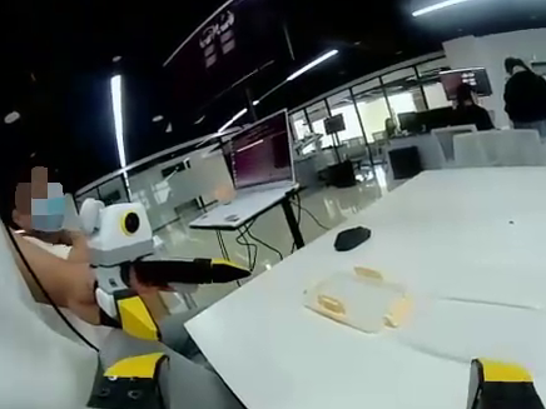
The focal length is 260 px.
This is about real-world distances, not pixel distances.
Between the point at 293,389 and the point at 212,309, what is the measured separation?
32.2 cm

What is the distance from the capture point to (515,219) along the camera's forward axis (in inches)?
15.96

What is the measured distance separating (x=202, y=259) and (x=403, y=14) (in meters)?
4.799

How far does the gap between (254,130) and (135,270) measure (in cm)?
73.4

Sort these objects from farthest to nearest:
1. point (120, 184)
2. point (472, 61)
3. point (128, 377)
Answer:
point (120, 184) → point (472, 61) → point (128, 377)

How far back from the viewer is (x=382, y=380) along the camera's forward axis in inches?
8.93

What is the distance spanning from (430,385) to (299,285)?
0.344m

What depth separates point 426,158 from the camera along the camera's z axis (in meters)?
3.856

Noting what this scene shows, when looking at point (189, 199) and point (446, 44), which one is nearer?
point (446, 44)

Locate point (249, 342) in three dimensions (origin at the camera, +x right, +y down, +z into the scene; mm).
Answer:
(-44, 223, 391)

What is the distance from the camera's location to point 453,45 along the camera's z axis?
3.342m

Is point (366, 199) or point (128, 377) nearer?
point (128, 377)

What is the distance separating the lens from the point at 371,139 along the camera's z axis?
194.37 inches

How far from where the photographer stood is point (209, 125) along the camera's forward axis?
5.469 m

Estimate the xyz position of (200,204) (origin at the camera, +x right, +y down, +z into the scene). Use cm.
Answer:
(-148.7, -1.9, 531.1)

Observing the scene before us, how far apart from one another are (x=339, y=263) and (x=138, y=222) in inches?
16.65

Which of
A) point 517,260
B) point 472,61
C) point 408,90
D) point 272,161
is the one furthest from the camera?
point 408,90

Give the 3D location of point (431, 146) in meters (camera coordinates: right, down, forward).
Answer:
(2.564, -1.027, 3.732)

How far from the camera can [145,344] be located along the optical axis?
28.9cm

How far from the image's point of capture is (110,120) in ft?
11.477

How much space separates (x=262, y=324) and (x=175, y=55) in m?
1.033

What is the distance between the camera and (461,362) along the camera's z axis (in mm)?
196

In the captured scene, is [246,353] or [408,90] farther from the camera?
[408,90]
